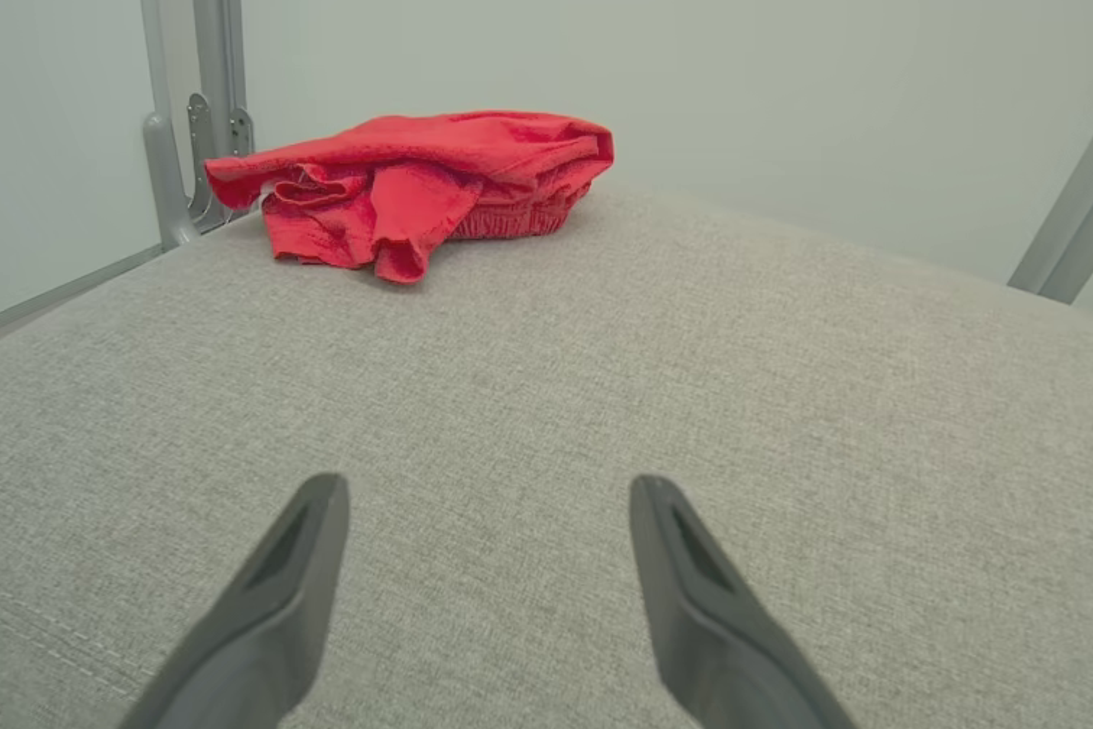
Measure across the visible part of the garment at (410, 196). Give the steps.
True size ≈ 20.1 cm
Edges: (269, 232), (612, 145)
Size in the image = √((612 - 269)² + (232 - 145)²) = 354 px
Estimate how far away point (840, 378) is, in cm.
30.8
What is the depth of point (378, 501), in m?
0.239
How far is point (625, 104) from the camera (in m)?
0.778
